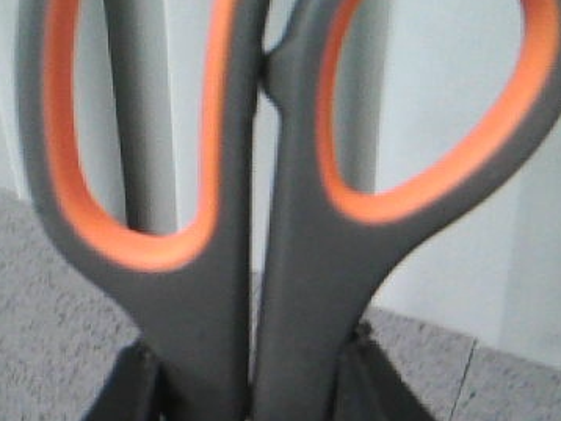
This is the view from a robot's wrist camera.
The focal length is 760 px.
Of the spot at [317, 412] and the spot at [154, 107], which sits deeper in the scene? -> spot at [154, 107]
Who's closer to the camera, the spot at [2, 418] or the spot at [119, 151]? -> spot at [2, 418]
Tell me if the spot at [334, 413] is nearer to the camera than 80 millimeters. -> no
